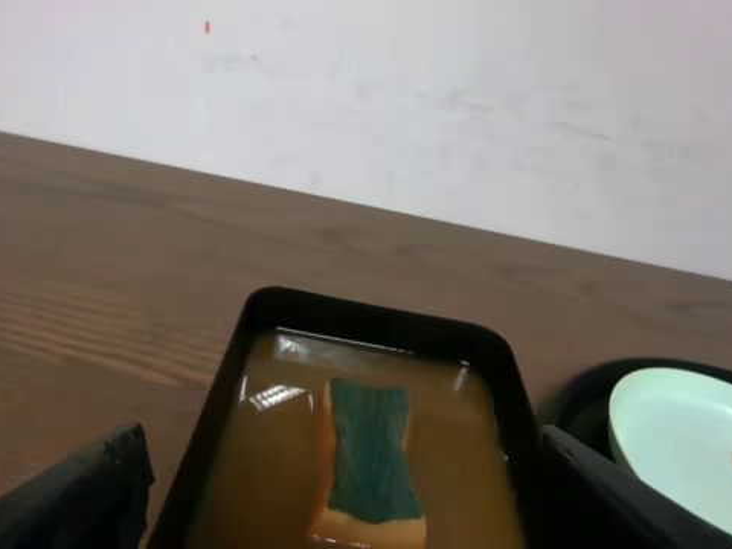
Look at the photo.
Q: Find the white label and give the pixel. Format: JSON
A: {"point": null}
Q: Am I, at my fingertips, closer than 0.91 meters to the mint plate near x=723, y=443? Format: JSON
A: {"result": true}
